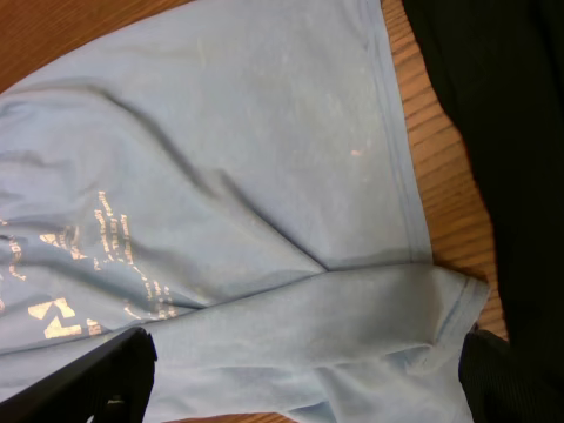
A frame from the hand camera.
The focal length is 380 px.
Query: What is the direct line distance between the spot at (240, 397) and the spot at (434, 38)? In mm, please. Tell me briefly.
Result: The 3D distance between the spot at (240, 397) and the spot at (434, 38) comes to 302 mm.
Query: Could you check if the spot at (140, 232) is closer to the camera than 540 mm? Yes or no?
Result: yes
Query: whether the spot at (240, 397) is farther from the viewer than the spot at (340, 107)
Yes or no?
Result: yes
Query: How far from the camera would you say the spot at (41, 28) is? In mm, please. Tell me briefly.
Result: The camera sees the spot at (41, 28) at a depth of 329 mm.
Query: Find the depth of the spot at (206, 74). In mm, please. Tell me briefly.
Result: The spot at (206, 74) lies at roughly 291 mm from the camera.
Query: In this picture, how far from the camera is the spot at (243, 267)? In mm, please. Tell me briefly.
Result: The z-distance from the camera to the spot at (243, 267) is 300 mm.
